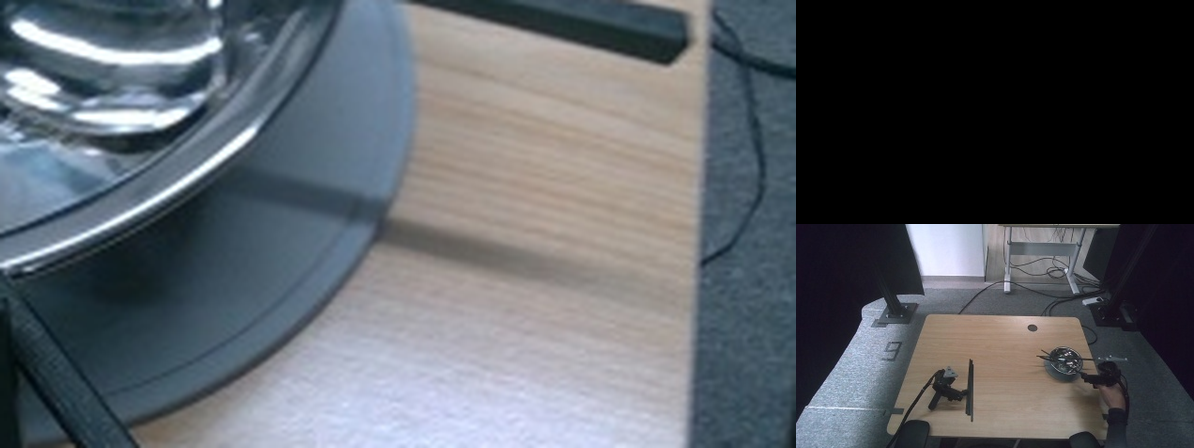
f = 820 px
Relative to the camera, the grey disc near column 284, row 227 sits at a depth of 16 centimetres.
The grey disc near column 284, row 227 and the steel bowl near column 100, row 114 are 4 centimetres apart.
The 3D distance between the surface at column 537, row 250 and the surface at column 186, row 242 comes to 7 centimetres.
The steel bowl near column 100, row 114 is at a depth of 16 centimetres.
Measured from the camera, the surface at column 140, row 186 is 11 centimetres away.
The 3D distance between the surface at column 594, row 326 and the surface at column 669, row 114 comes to 5 centimetres.
